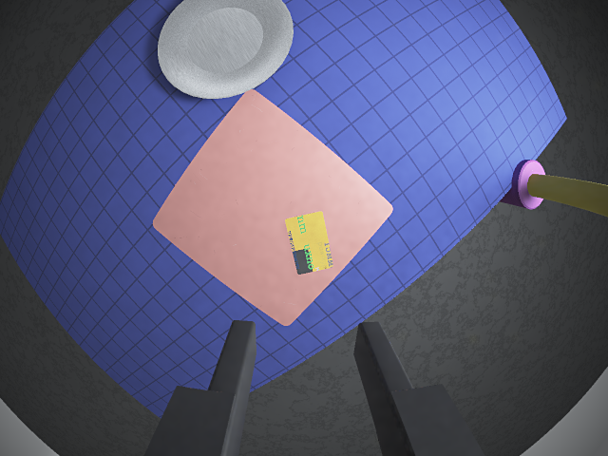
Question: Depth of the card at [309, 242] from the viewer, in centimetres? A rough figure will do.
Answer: Its depth is about 39 cm.

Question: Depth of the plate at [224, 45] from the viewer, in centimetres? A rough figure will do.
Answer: Its depth is about 32 cm.

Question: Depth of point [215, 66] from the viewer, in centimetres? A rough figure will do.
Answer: Its depth is about 32 cm.

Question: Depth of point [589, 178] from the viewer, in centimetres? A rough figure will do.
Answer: Its depth is about 113 cm.

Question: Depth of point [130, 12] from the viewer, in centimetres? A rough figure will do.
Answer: Its depth is about 29 cm.

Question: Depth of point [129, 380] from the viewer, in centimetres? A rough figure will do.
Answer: Its depth is about 44 cm.

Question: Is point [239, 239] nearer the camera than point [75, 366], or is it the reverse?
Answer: Going with point [239, 239].

